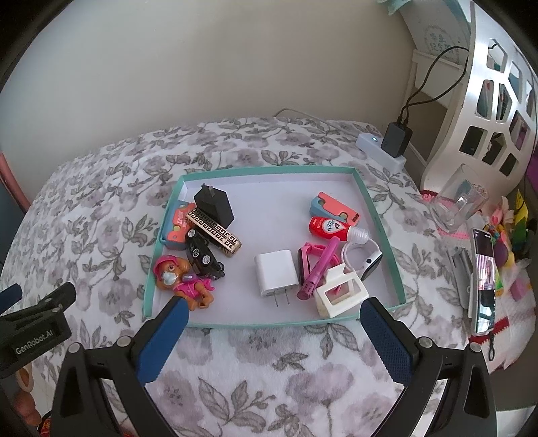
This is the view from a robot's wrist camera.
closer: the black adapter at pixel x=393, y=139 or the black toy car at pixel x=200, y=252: black toy car
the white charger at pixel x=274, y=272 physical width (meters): 0.041
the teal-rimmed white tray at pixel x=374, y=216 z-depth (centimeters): 26.6
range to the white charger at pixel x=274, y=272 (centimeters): 21.4
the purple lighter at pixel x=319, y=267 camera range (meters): 0.206
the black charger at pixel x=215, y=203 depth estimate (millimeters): 238
